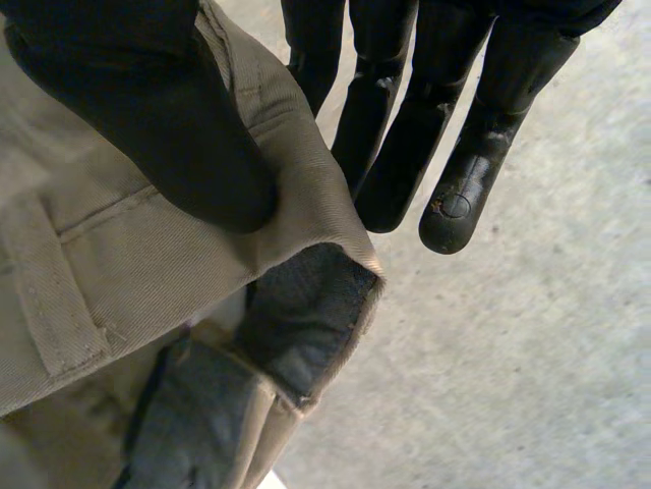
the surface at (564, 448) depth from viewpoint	68.0 cm
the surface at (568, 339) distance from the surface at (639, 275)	15.9 cm
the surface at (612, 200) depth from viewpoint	67.6 cm
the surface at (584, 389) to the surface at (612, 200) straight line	32.6 cm
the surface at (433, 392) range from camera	71.2 cm
